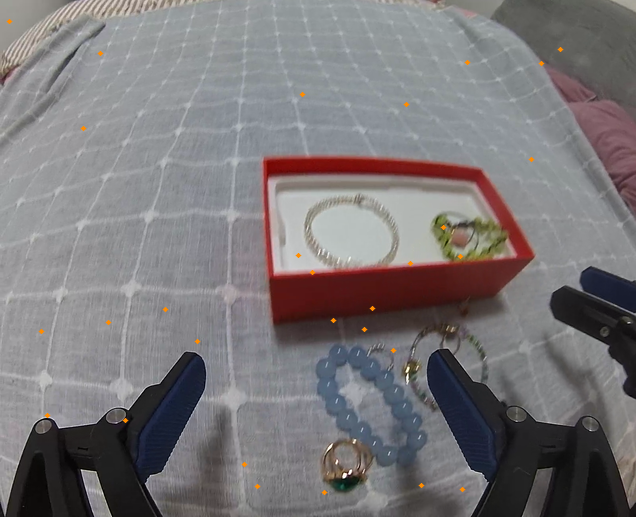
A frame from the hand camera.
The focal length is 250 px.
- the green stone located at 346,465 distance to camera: 13 centimeters.
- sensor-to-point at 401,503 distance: 12 centimeters.
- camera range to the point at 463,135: 35 centimeters.
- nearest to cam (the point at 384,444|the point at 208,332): The point at 384,444.
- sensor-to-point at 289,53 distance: 47 centimeters.
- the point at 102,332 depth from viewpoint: 15 centimeters.
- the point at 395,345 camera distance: 17 centimeters.
